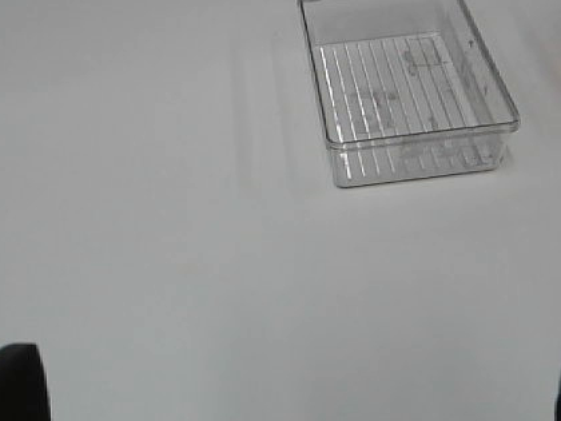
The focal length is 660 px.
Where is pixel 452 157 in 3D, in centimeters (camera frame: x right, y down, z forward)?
(12.3, -3.8, 46.7)

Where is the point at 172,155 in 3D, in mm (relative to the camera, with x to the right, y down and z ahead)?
(-83, -42, 514)

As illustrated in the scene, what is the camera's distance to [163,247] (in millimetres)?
456

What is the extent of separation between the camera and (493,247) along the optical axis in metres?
0.435

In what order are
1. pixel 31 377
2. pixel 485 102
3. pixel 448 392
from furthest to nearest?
pixel 485 102
pixel 448 392
pixel 31 377

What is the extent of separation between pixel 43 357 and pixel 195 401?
0.332 feet

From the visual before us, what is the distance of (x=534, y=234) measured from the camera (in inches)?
17.33

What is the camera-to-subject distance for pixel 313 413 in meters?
0.370

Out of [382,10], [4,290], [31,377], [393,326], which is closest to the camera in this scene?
[31,377]

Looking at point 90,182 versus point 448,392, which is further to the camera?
point 90,182

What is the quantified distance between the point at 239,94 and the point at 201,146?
6.8 cm

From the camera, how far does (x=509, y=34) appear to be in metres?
0.584

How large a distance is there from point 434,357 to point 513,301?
6.5 centimetres

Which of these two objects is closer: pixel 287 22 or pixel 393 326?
pixel 393 326

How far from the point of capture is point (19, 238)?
18.56 inches

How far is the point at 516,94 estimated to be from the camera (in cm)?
53.2

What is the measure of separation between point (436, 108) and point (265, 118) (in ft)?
0.453

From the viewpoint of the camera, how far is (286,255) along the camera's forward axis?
1.456 feet

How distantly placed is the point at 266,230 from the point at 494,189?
166mm

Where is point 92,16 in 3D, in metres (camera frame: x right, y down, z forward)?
(-0.180, -0.187, 0.646)

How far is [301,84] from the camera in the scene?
1.838ft

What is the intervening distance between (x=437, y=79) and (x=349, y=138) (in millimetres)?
101
